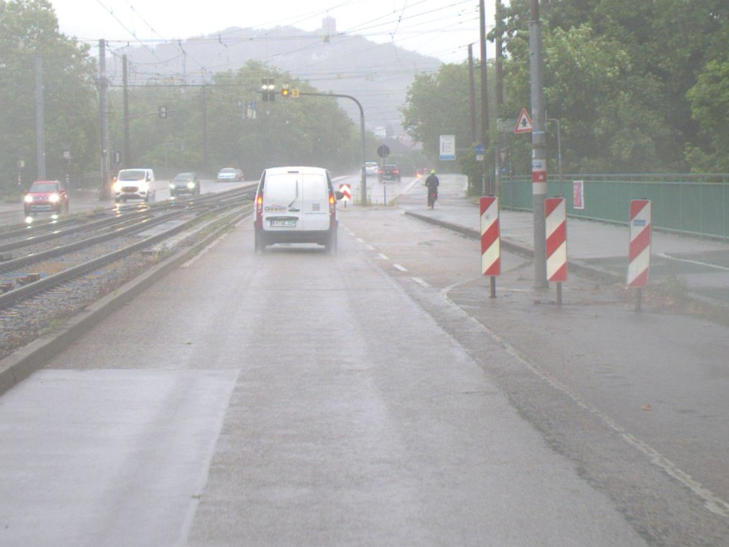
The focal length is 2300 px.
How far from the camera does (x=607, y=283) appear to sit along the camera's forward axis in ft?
104

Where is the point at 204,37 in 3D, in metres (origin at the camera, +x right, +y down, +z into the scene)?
(-2.20, -3.22, 31.37)

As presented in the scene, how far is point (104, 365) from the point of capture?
714 inches

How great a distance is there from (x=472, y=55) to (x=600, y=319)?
4461 mm

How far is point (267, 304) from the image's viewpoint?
86.7 feet

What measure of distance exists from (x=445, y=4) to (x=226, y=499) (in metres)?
17.5

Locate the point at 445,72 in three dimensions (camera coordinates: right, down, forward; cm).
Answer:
(99, -242, 2778)

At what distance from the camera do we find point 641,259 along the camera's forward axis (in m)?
27.2

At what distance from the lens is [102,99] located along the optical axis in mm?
31219

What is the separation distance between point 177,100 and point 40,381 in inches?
597

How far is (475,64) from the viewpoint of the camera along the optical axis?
2756 cm

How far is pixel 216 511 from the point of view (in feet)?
34.3

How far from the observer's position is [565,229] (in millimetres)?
27582

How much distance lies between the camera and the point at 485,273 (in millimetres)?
29353

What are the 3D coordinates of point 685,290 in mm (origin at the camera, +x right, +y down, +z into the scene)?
(4019, 214, 28875)
